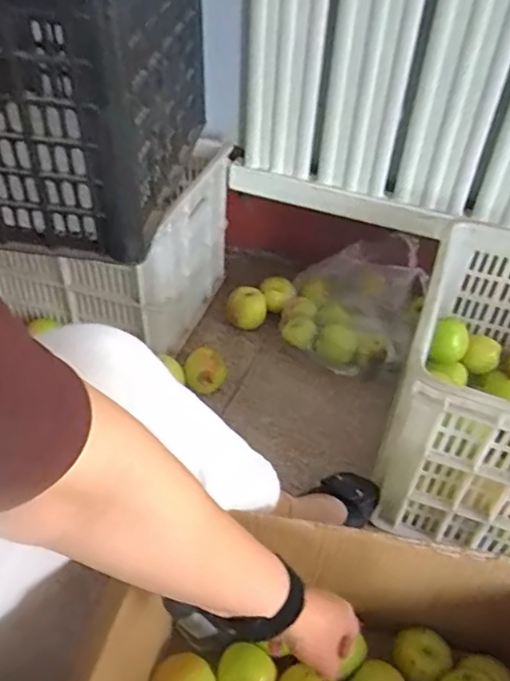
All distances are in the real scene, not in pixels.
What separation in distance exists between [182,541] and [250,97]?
975 millimetres

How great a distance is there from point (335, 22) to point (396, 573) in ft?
3.012

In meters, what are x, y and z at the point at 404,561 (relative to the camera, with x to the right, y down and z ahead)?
(0.145, 0.214, 0.533)

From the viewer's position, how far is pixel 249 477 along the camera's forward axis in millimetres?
556

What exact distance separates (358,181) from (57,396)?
0.896 meters

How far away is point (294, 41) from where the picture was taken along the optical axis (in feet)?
3.407

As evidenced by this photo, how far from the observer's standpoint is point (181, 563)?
333mm

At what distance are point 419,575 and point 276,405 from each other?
450 millimetres

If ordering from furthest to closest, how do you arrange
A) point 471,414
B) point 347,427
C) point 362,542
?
1. point 347,427
2. point 471,414
3. point 362,542

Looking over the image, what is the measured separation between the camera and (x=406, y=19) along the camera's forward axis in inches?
39.87

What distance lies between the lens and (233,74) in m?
1.163

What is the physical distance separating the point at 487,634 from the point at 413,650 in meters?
0.081

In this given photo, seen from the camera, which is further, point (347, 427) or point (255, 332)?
point (255, 332)

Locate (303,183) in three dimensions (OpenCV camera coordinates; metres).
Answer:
(0.089, -0.283, 1.073)

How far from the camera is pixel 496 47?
123.2 cm

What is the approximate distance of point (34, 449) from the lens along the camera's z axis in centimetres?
26.4

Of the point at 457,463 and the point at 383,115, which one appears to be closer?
the point at 457,463

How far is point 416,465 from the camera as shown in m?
0.678

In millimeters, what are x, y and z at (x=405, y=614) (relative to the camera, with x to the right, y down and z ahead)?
(165, 301, 599)

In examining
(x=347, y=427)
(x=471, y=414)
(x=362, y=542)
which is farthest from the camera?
(x=347, y=427)

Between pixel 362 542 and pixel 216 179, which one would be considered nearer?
pixel 362 542

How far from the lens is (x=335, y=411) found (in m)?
0.957

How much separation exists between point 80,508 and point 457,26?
1.300m
